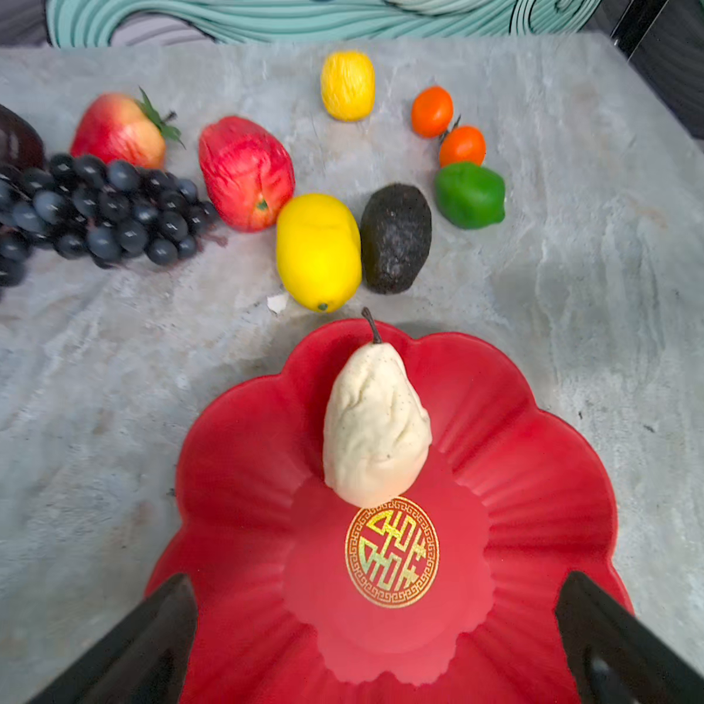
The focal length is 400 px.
In the wrist camera image, does the red scalloped fruit bowl at (393, 602) need to be moved right or left to be at the red apple at (245, 159)?

left

Relative to where the red scalloped fruit bowl at (393, 602) is in the frame, is the big lemon at (315, 230) up or down?

up

Does 7 inches of forward motion undershoot the red scalloped fruit bowl at (393, 602), in terms of where the gripper's fingertips end up?

no

To reach the red apple at (245, 159), does the gripper need to move down or up in the image?

up

